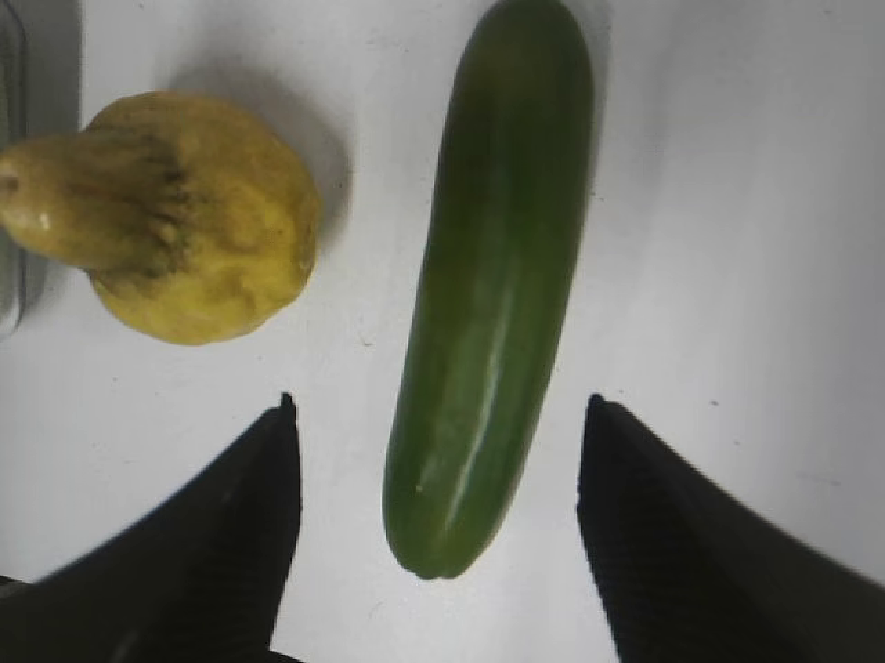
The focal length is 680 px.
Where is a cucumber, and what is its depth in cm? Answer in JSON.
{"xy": [515, 152], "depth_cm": 17.1}
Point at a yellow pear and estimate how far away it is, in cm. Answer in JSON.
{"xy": [176, 199], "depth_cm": 16.6}
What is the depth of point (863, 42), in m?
0.182
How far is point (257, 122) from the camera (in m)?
0.197
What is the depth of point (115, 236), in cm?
15.6
